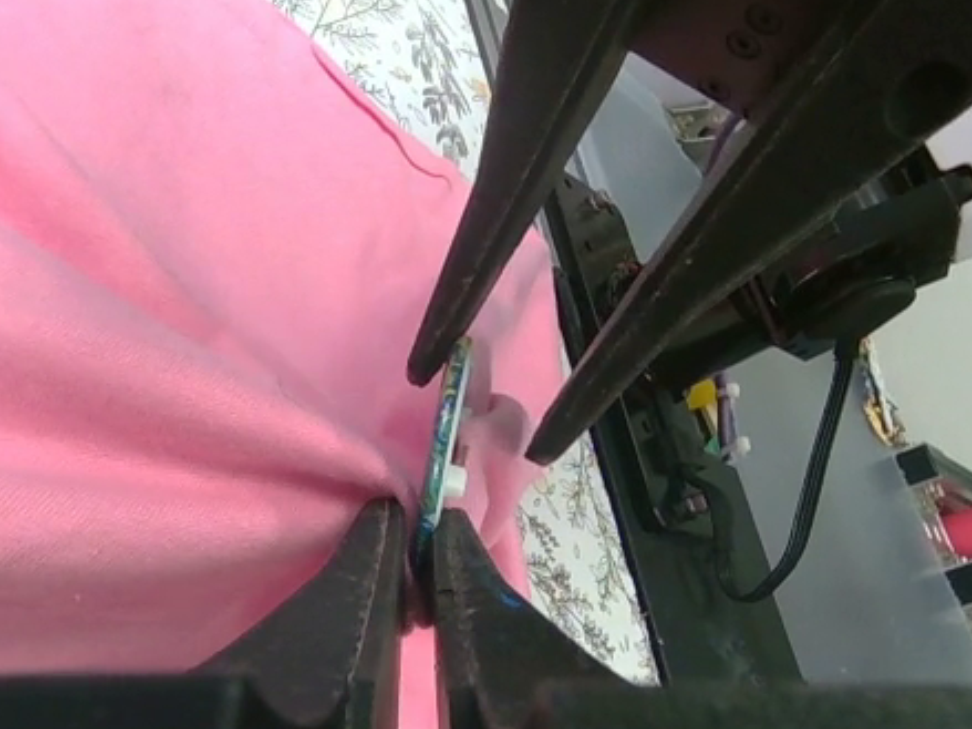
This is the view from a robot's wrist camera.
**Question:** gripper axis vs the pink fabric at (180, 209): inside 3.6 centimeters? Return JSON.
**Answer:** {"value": false}

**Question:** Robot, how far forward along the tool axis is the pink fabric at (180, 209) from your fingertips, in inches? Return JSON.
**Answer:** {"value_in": 4.7}

